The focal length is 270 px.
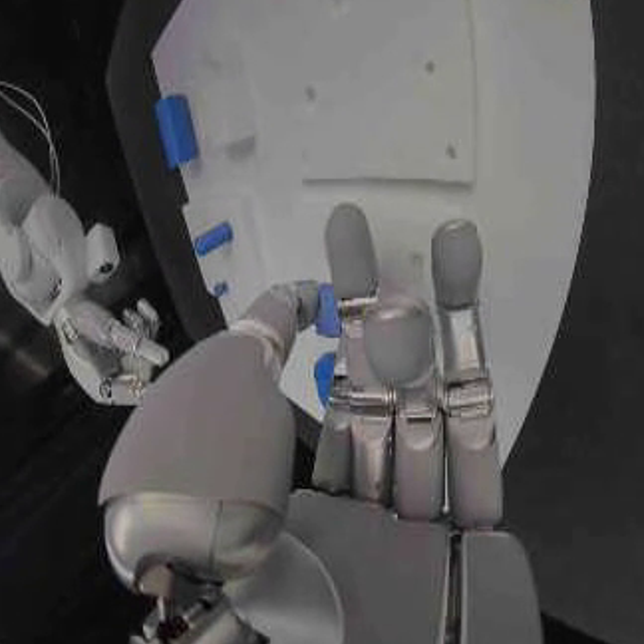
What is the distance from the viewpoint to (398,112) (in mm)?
112

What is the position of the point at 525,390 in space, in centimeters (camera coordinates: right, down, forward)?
(11.9, 3.0, 12.9)

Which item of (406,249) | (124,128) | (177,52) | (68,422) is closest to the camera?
(406,249)

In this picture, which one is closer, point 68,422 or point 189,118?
point 189,118

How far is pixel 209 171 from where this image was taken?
25.1cm

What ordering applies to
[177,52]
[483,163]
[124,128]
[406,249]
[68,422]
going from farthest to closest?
[68,422] > [124,128] > [177,52] > [406,249] > [483,163]

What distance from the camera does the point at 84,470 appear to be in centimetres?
69.8

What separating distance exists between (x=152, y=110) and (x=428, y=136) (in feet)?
1.255

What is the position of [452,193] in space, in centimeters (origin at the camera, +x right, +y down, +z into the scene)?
(6.3, -5.0, 11.7)

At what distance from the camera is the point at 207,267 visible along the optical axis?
326 mm

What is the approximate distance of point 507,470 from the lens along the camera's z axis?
162 millimetres

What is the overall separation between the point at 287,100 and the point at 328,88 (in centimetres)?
3.5

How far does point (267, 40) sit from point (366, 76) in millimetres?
77

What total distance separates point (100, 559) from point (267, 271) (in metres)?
0.830

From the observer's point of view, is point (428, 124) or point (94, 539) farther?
point (94, 539)

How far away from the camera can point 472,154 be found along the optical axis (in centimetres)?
9.9

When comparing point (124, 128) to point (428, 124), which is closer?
point (428, 124)

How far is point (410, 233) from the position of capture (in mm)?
139

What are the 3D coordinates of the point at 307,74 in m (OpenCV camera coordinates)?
(-0.007, -0.115, 0.132)

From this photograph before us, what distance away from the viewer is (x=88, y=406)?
958 mm

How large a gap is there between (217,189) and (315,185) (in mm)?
140

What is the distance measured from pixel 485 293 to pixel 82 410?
4.939 ft

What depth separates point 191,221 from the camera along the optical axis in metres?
0.306
